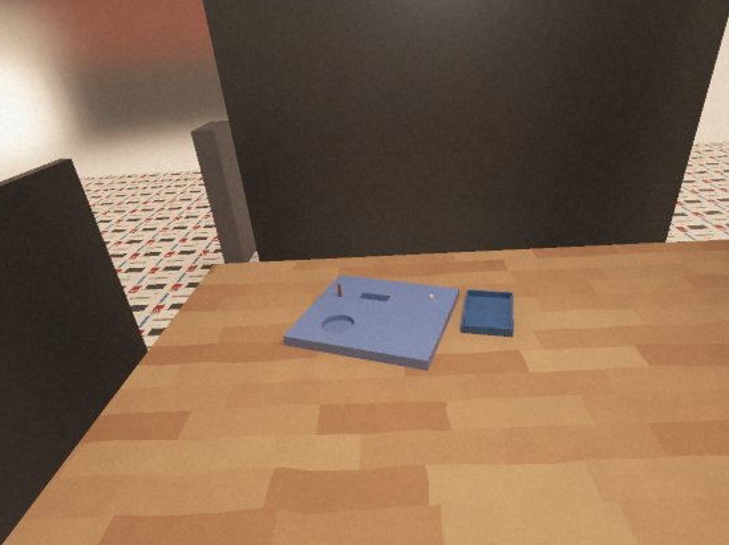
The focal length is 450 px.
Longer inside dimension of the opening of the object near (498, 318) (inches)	3.7 inches
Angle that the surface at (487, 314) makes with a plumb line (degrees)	90°
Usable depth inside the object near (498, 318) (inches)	0.4 inches
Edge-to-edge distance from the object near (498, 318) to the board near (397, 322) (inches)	0.4 inches
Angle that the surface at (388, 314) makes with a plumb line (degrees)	90°
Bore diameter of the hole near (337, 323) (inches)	1.8 inches
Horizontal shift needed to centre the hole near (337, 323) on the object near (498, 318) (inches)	8.4 inches
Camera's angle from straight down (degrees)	63°
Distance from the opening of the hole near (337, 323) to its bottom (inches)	0.3 inches
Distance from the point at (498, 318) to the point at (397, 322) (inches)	5.6 inches
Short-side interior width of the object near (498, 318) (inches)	2.5 inches
